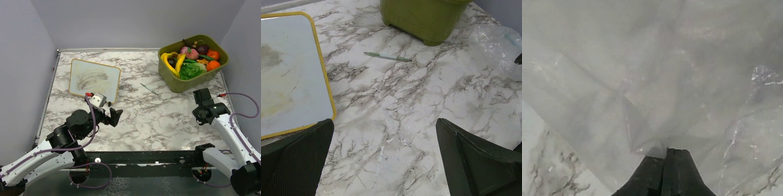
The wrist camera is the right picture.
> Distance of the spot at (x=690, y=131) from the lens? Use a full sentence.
The spot at (x=690, y=131) sits 242 mm from the camera.
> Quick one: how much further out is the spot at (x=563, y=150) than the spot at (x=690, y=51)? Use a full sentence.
The spot at (x=563, y=150) sits deeper in the scene than the spot at (x=690, y=51), by 37 mm.
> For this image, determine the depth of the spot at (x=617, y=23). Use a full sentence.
The distance between the lens and the spot at (x=617, y=23) is 235 mm.
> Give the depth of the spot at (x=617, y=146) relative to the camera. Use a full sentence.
In camera coordinates, the spot at (x=617, y=146) has a depth of 256 mm.
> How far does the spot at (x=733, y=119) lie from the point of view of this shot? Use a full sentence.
Seen from the camera, the spot at (x=733, y=119) lies at a depth of 234 mm.
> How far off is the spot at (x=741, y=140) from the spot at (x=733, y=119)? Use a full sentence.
Measured in 3D, the distance from the spot at (x=733, y=119) to the spot at (x=741, y=140) is 13 mm.
